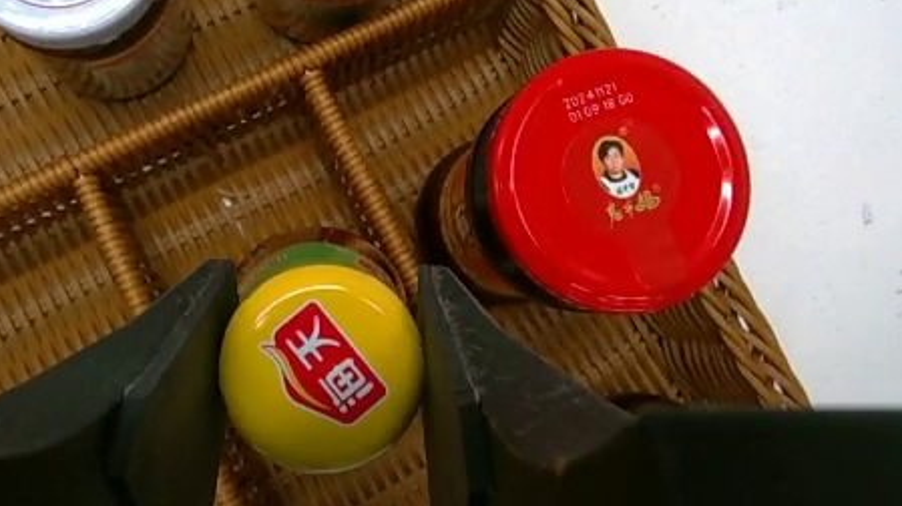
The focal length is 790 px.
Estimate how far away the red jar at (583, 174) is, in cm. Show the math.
Real size ≈ 6.2 cm
Edges: (583, 55), (583, 308)
Size in pixels = 308 − 55 = 253 px
Distance from the camera = focal length × real size ÷ size in pixels = 790 × 6.2 ÷ 253 = 19.4 cm
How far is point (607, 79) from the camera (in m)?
0.194
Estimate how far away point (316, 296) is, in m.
0.123
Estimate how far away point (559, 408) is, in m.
0.080
